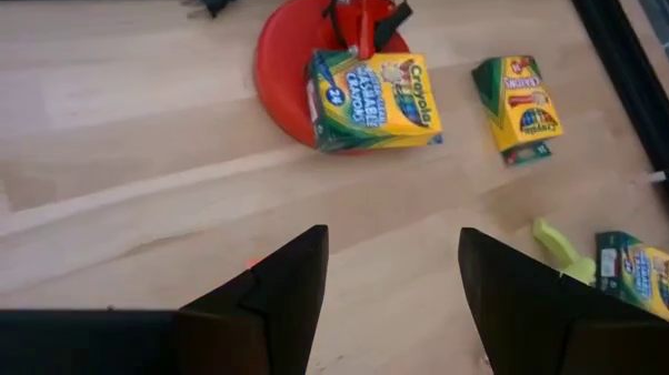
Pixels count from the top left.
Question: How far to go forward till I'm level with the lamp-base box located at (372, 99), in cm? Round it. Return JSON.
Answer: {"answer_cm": 19}

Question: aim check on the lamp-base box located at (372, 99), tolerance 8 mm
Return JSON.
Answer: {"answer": false}

